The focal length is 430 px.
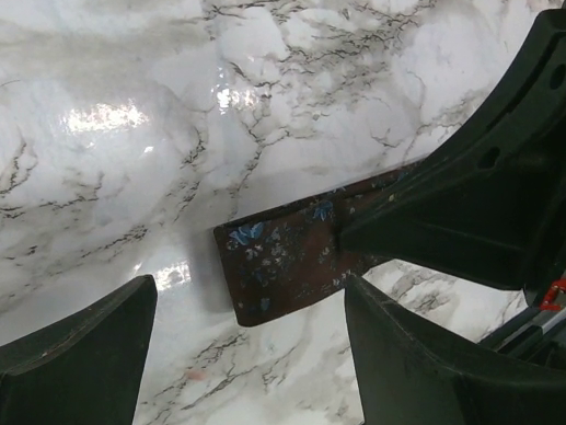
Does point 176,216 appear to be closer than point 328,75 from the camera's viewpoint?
Yes

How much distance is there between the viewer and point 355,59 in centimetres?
27.9

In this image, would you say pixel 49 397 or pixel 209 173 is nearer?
pixel 49 397

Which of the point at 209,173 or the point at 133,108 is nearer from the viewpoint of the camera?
the point at 133,108

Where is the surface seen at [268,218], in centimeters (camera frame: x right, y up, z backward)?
(-0.7, -0.3, -21.4)

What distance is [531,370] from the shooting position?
0.070m

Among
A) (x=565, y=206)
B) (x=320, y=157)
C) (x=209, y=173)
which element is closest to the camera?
(x=565, y=206)

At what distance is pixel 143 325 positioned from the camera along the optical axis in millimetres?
133

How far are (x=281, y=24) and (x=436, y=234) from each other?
14.3 centimetres

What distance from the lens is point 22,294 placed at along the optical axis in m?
0.169

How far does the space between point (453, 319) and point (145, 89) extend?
1.000 feet

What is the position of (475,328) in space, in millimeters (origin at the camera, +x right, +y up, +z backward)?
(173, -104, -386)

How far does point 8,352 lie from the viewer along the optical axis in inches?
3.14

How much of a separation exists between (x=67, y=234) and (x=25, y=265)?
0.066ft

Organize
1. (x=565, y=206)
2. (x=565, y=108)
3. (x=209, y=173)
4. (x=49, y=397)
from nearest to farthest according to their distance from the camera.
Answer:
(x=49, y=397) → (x=565, y=108) → (x=565, y=206) → (x=209, y=173)

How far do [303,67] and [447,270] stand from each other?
139mm

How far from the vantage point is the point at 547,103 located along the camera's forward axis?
13.9 cm

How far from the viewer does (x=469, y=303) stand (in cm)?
37.7

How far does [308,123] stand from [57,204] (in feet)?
0.476

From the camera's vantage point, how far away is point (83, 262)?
0.600 feet

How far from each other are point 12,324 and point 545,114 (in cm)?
20.9

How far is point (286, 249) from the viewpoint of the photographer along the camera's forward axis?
0.214 metres

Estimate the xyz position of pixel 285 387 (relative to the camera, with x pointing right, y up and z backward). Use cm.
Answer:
(0.1, -10.6, -25.5)
